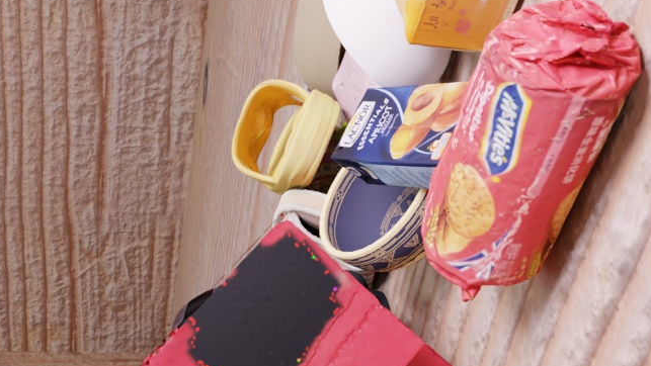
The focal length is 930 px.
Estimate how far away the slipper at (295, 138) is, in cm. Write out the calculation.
Edge pixels: (317, 90), (274, 192)
True size across the view ≈ 10.3 cm
Size in pixels = √((317 − 274)² + (192 − 90)²) = 111 px
Depth = focal length × true size / size in pixels = 930 × 10.3 / 111 = 86.3 cm
